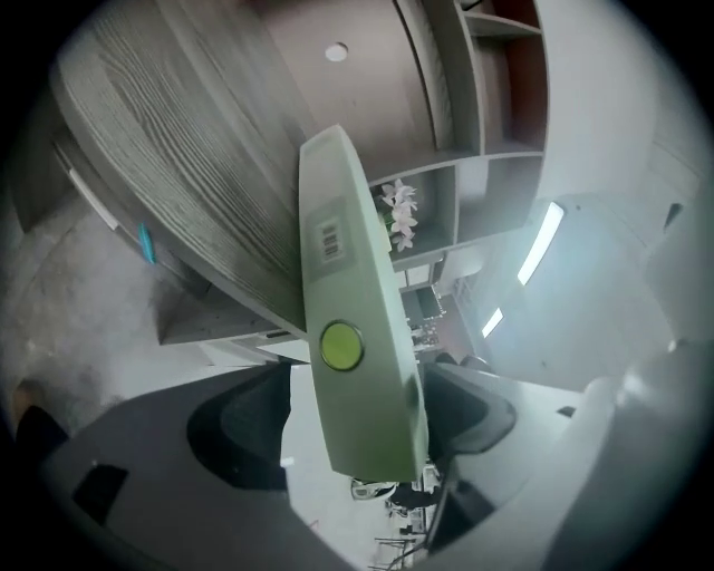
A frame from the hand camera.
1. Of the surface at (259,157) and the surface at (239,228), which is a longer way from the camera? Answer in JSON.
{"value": "surface at (259,157)"}
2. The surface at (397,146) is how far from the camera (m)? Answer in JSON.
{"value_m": 0.359}
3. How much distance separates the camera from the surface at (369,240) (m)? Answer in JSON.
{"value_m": 0.091}
